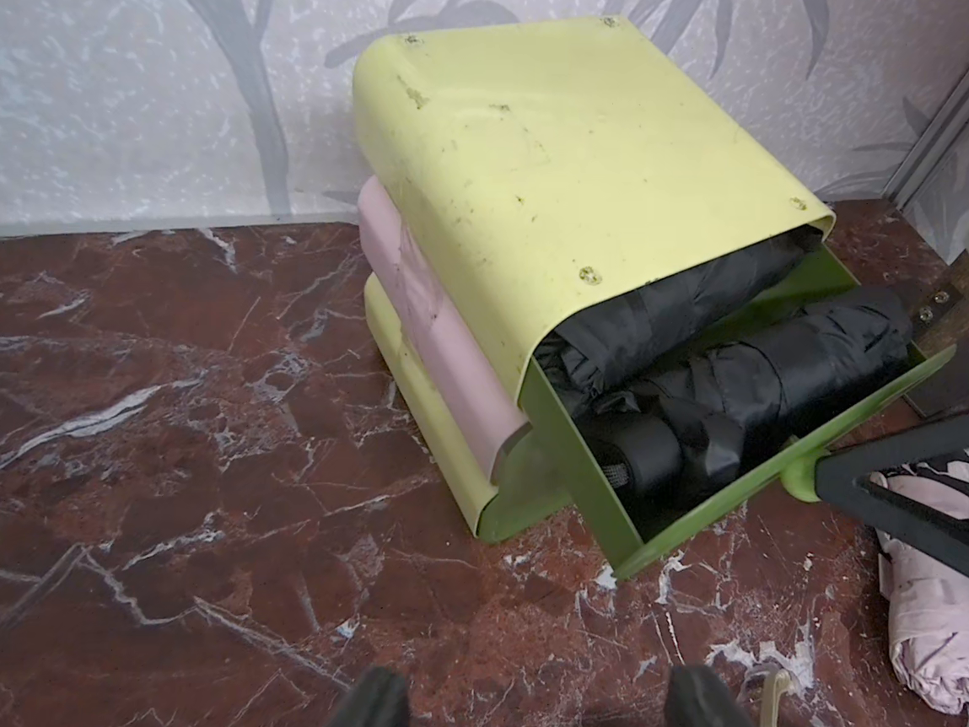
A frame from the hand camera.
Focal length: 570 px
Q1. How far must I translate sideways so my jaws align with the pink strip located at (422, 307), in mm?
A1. Left by 65 millimeters.

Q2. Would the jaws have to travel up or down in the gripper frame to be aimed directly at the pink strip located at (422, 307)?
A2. Down.

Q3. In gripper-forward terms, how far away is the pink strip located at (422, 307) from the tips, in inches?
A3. 9.5 inches.

